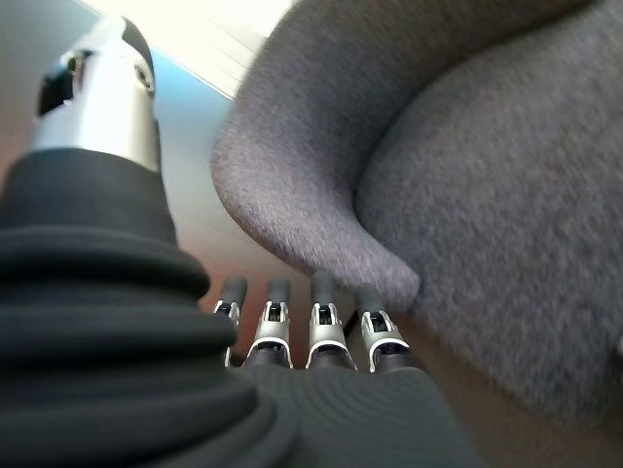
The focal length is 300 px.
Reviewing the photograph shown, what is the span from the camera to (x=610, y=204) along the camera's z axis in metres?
0.31

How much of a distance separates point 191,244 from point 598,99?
91.1cm

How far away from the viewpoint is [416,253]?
0.50 meters

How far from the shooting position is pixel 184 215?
92.1 cm

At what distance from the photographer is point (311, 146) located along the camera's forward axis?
72.9 centimetres

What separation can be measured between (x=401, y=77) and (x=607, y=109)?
0.46 m

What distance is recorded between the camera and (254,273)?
1.01 m

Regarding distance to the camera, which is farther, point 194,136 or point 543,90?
point 194,136

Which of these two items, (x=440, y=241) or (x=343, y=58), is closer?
(x=440, y=241)

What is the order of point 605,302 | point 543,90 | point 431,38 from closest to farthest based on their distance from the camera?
point 605,302 < point 543,90 < point 431,38

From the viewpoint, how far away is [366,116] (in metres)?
0.78

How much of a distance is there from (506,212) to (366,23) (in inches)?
21.08

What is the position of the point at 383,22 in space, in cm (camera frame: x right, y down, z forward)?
(20.7, -42.9, 68.9)

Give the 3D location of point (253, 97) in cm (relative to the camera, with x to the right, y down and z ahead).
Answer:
(-9.1, -29.6, 76.1)

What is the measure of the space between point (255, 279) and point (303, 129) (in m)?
0.53

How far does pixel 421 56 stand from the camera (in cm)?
71.3

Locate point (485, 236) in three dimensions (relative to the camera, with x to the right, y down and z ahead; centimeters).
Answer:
(26.1, 2.7, 41.2)

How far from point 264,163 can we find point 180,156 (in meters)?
0.38

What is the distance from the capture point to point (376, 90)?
0.76 m

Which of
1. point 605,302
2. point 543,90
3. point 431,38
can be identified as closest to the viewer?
point 605,302

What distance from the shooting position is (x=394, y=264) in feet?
1.59

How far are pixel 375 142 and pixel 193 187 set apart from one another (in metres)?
0.54

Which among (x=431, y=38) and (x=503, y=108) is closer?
(x=503, y=108)
